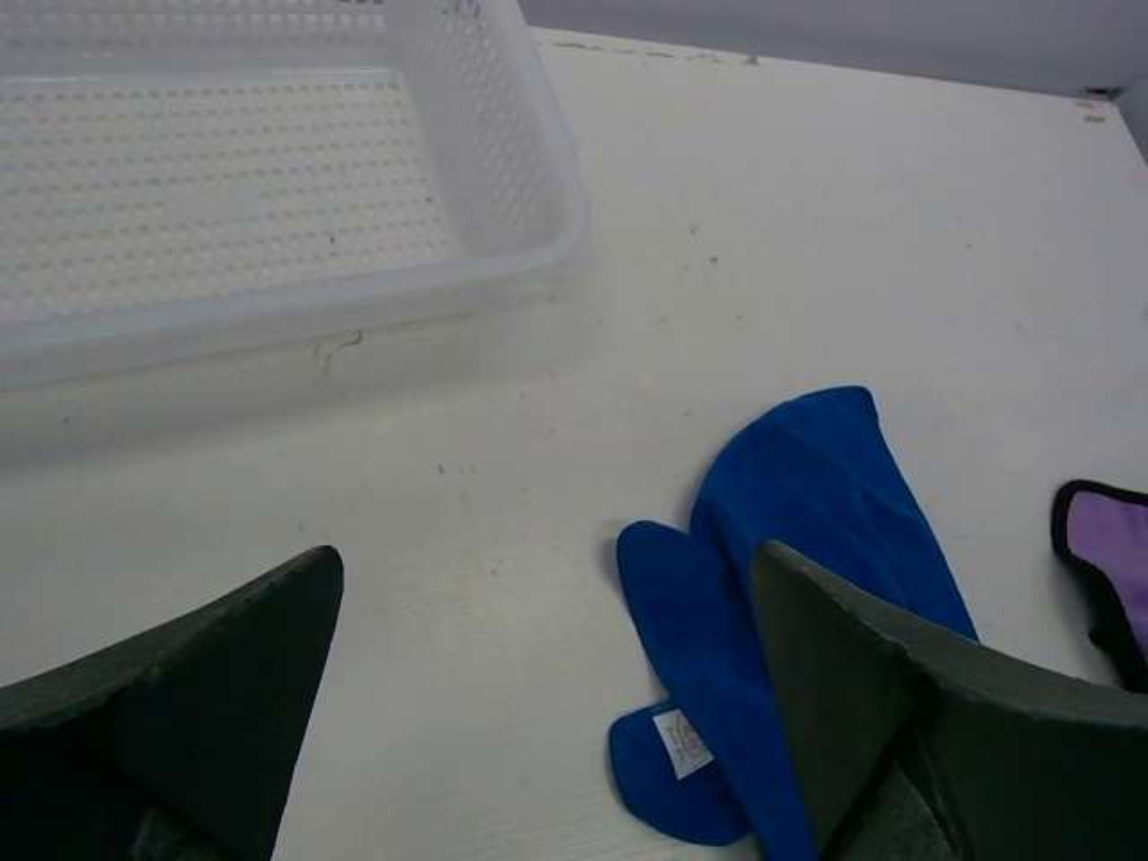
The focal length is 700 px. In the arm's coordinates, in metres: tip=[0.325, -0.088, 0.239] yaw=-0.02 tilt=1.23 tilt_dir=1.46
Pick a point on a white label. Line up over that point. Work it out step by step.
White label: at (687, 752)
Spot straight below the gripper: (445, 645)
Gap right in the picture ≈ 0.127 m
Gap up in the picture ≈ -0.051 m
Picture right, in the arm's axes = (cos(yaw), sin(yaw)) = (cos(-0.02), sin(-0.02)) = (1.000, -0.020)
Picture up, in the arm's axes = (-sin(yaw), cos(yaw)) = (0.020, 1.000)
Move = gap right × picture right + gap up × picture up = 0.127 × (1.000, -0.020) + (-0.051) × (0.020, 1.000) = (0.126, -0.054) m
New position = tip + move = (0.325, -0.088) + (0.126, -0.054) = (0.451, -0.142) m
Distance to move = √(0.126² + (-0.054)²) = 0.137 m
Lined up before moving (within 0.02 m)? 0.137 ≥ 0.02, so no
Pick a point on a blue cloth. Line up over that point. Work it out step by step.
Blue cloth: at (808, 479)
Spot straight below the gripper: (445, 645)
Gap right in the picture ≈ 0.216 m
Gap up in the picture ≈ 0.103 m
Picture right, in the arm's axes = (cos(yaw), sin(yaw)) = (cos(-0.02), sin(-0.02)) = (1.000, -0.020)
Picture up, in the arm's axes = (-sin(yaw), cos(yaw)) = (0.020, 1.000)
Move = gap right × picture right + gap up × picture up = 0.216 × (1.000, -0.020) + 0.103 × (0.020, 1.000) = (0.218, 0.099) m
New position = tip + move = (0.325, -0.088) + (0.218, 0.099) = (0.543, 0.011) m
Distance to move = √(0.218² + 0.099²) = 0.239 m
Lined up before moving (within 0.02 m)? 0.239 ≥ 0.02, so no
